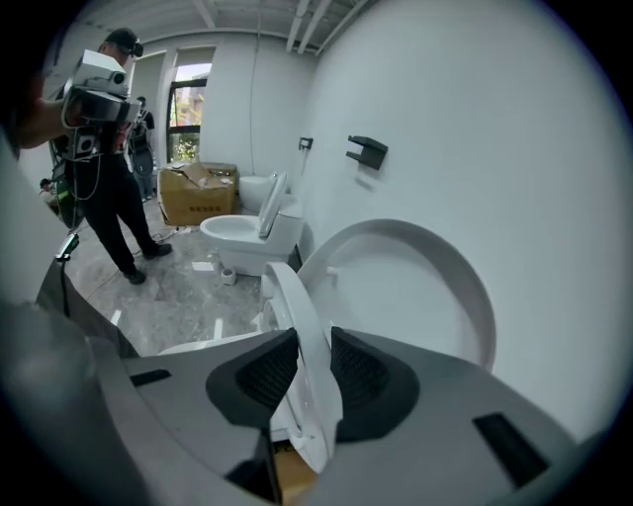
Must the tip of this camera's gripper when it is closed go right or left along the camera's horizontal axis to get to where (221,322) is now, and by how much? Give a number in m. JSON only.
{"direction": "left", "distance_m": 0.617}

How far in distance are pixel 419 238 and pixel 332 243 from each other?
0.147 metres

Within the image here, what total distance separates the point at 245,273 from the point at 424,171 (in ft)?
4.247

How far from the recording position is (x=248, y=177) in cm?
185.5

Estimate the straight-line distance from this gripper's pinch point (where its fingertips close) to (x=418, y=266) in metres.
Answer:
0.152

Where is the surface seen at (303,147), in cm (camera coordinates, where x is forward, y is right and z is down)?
(131.9, -13.1, -108.9)

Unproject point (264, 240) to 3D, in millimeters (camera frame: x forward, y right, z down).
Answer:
(991, -354, -99)

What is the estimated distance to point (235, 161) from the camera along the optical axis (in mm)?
1964

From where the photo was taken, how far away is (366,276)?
234 millimetres

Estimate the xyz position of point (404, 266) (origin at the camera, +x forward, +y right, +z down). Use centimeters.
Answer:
(18.2, 11.7, 1.5)

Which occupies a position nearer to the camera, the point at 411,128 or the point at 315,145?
the point at 411,128

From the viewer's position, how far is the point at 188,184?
115.7 cm

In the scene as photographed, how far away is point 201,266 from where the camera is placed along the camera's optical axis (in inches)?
42.98

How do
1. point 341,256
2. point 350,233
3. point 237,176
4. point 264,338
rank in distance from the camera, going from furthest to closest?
point 237,176 → point 341,256 → point 350,233 → point 264,338

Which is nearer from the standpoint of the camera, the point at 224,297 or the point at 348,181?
the point at 348,181

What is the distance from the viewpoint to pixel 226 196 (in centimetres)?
140.4

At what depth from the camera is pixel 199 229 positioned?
4.600 ft

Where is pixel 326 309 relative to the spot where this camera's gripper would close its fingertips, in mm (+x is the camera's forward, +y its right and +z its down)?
(197, 30, 63)

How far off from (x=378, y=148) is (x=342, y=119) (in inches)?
21.27

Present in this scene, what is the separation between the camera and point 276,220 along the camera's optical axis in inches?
35.22

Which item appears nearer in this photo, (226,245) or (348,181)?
(348,181)

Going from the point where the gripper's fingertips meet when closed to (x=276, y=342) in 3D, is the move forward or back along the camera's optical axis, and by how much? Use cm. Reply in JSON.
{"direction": "back", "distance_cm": 2.2}

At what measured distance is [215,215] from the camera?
4.817ft

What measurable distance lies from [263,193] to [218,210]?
0.626 metres

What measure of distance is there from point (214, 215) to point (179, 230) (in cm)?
42.7

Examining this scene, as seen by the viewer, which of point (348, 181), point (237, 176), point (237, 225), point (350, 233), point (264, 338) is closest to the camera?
point (264, 338)

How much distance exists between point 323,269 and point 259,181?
1966 millimetres
